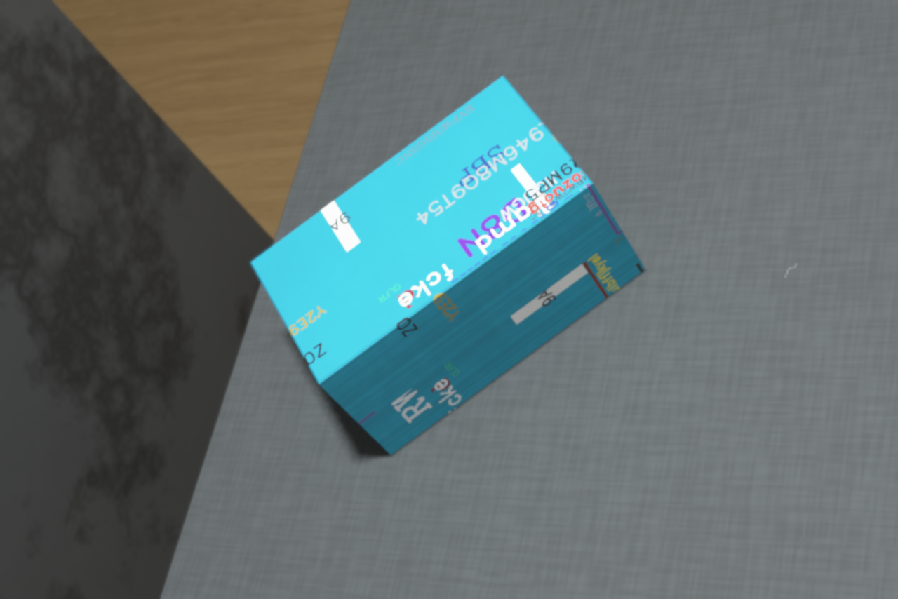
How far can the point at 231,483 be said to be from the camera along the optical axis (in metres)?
0.711

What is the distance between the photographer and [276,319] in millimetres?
751

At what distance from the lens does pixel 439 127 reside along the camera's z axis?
67.5 cm

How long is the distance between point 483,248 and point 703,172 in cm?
11.8

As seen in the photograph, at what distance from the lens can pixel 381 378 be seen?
2.118 ft

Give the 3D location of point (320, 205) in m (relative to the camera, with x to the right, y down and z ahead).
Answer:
(-0.062, -0.046, 0.777)

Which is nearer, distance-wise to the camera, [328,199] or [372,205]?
[372,205]

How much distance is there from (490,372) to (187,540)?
0.510 ft

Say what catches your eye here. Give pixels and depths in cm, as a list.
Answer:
- box (446, 266): 63.4 cm

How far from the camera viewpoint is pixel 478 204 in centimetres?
64.4

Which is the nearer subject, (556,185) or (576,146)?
(556,185)

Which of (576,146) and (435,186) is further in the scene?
(576,146)

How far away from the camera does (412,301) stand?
632mm

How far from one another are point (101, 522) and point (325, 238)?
1.592 ft

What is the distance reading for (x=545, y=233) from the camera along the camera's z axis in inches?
24.90

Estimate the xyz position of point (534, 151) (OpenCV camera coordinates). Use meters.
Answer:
(0.035, -0.060, 0.646)

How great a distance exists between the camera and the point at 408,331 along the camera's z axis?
63.4cm

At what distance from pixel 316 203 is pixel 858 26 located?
26.7cm
